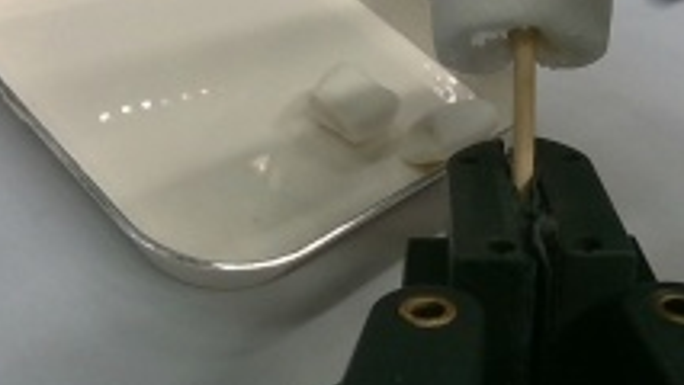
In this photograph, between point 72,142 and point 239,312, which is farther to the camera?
point 72,142

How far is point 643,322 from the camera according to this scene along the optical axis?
0.068 meters

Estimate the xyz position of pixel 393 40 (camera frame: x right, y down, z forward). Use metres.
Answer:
(0.021, -0.060, 0.273)

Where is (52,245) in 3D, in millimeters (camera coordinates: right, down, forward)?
(-70, 13, 183)

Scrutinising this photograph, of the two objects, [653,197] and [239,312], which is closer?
[239,312]

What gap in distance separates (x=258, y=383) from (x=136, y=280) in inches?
1.59

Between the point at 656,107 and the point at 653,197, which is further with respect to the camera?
the point at 656,107

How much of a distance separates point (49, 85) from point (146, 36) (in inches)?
1.47

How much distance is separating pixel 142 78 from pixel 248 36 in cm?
4.4

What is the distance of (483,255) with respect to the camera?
79 millimetres

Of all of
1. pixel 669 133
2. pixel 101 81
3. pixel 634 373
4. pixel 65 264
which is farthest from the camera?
pixel 669 133

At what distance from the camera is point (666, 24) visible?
345 millimetres

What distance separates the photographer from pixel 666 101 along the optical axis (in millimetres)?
294

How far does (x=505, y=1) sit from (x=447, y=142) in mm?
138

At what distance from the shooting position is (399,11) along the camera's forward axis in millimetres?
274

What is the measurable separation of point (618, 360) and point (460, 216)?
0.087 feet

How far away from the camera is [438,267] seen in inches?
3.49

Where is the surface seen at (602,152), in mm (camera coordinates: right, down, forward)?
(101, -16, 259)

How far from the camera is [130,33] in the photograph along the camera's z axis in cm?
24.2

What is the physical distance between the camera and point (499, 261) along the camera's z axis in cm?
7.8

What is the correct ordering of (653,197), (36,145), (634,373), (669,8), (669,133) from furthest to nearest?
(669,8) → (669,133) → (653,197) → (36,145) → (634,373)

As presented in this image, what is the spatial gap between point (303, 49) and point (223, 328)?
0.387ft

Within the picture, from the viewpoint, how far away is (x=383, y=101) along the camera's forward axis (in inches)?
8.68
